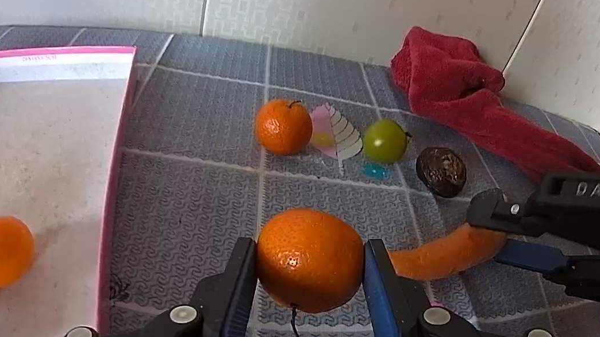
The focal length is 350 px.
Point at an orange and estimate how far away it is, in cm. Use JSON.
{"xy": [309, 252], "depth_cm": 10.6}
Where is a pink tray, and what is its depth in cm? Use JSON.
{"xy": [15, 131], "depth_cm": 19.1}
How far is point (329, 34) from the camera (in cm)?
37.6
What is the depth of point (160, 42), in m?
0.317
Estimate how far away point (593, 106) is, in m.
0.495
